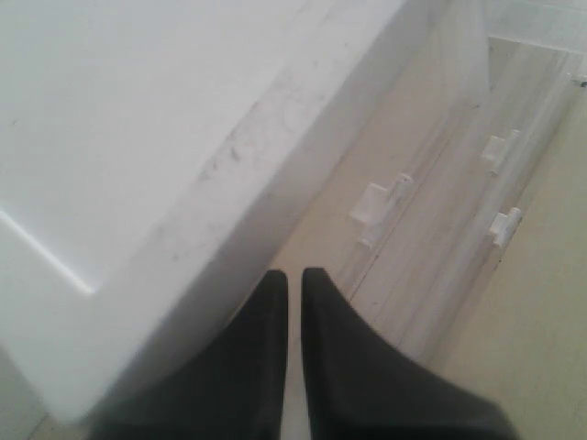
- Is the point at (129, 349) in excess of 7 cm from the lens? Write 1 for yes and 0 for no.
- 1
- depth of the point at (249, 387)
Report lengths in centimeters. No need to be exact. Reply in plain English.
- The depth at the point at (249, 387) is 6 cm.
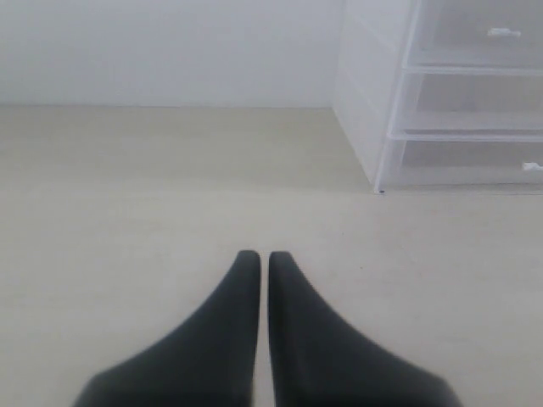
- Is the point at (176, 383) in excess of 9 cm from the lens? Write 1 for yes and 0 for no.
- 0
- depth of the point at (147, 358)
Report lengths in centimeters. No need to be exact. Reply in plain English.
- The depth at the point at (147, 358) is 6 cm.
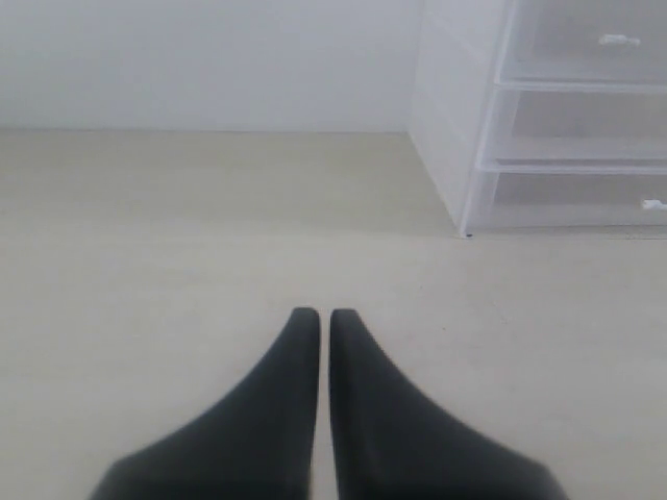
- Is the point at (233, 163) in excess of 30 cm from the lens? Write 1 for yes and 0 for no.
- 1
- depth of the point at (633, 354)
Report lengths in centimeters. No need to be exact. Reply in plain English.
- The depth at the point at (633, 354) is 35 cm.
